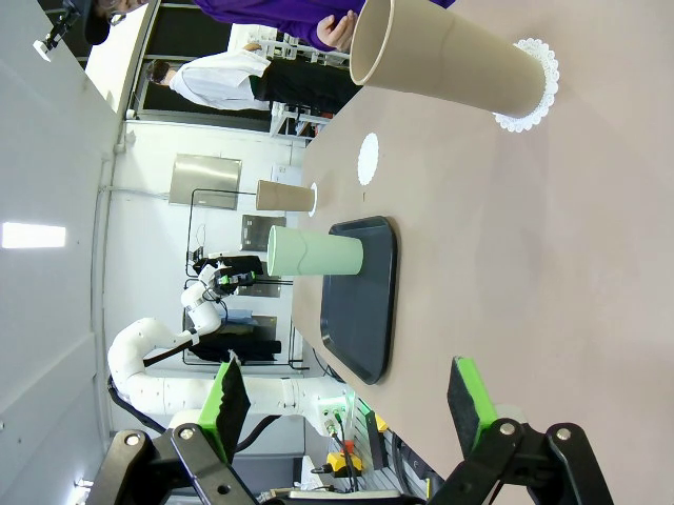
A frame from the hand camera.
Operator: Which sits in front relative to the camera, the point at (99,321) or the point at (541,162)?
Robot: the point at (541,162)
Operator: Guess how far the point at (479,135) is from the lens.
Robot: That's 0.37 meters.
Operator: Estimate depth: the point at (279,317).
Robot: Approximately 4.39 meters.
Operator: What is the depth value of the point at (92,71)?
Robot: Maybe 3.39 meters.
Operator: What depth would a depth sensor at the camera report for the point at (152,55)?
Robot: 3.96 meters from the camera.
